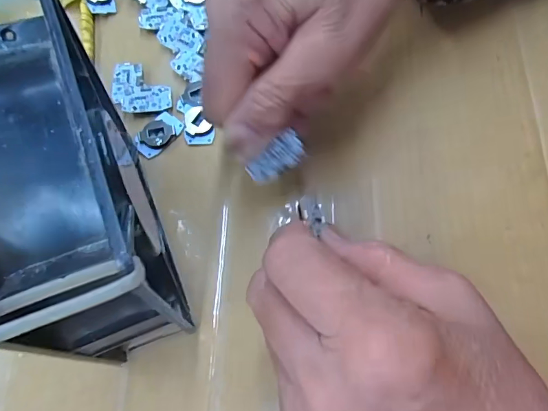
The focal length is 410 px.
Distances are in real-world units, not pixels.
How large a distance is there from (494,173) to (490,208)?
0.89 inches

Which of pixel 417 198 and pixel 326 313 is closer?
pixel 326 313

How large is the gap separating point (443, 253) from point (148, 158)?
178 millimetres

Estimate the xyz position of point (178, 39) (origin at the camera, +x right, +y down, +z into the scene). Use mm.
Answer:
(-62, -108, 268)

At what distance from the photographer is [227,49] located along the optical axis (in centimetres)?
17.0

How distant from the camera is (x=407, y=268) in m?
0.154

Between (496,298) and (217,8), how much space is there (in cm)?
18.9

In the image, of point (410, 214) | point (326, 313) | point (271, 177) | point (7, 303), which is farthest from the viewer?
point (410, 214)

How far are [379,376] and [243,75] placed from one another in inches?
5.09

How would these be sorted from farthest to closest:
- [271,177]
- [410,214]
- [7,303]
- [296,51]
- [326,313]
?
[410,214], [271,177], [296,51], [326,313], [7,303]

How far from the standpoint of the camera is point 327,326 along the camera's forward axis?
123 mm

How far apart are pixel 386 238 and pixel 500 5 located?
19.1 centimetres

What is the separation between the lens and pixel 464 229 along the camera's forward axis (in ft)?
0.725

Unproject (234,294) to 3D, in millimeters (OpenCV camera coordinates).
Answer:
(-21, 48, 220)

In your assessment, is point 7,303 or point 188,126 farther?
point 188,126

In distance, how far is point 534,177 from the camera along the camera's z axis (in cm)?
22.8

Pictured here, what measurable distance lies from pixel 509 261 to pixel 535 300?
2.2 centimetres

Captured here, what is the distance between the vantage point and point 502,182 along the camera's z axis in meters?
0.229

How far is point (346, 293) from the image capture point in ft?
0.404

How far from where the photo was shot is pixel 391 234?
22.5 centimetres

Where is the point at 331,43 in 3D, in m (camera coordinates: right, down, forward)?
(0.023, -0.066, 0.165)

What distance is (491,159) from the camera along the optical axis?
9.22 inches

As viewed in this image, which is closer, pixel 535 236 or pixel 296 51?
pixel 296 51
